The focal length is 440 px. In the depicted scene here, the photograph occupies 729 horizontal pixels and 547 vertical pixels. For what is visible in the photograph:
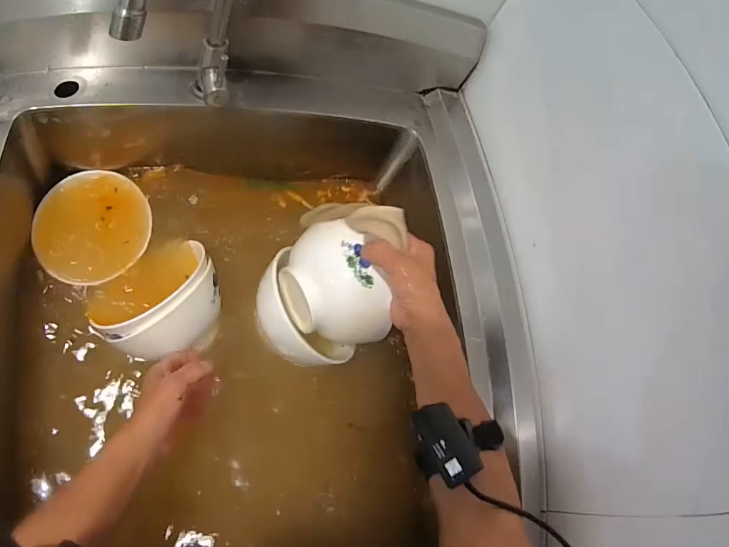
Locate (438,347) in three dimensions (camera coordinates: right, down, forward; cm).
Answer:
(7.3, 7.1, 41.7)

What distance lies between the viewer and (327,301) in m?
0.488

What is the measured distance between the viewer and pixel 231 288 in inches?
21.47

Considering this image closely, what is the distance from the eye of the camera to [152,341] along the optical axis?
44.4cm

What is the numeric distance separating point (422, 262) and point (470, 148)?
0.658 ft

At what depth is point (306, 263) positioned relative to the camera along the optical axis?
498mm

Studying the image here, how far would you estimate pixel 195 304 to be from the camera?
1.532 ft

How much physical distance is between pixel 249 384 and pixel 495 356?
0.290 meters

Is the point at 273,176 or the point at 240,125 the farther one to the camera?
the point at 273,176

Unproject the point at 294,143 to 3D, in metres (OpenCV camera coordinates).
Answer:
(-0.094, -0.180, 0.586)

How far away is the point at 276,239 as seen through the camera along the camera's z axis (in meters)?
0.587

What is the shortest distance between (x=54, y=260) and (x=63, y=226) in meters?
0.047

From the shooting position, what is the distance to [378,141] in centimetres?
62.3

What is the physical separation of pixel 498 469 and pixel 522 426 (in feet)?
0.344

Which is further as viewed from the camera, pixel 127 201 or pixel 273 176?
pixel 273 176

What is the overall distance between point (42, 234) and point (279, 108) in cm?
35.4

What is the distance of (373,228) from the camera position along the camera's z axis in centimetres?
46.6

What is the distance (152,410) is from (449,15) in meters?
0.599

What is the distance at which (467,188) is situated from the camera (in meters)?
0.527

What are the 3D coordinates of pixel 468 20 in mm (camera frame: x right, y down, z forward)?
(160, -342, 523)

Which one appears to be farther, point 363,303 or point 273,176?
point 273,176
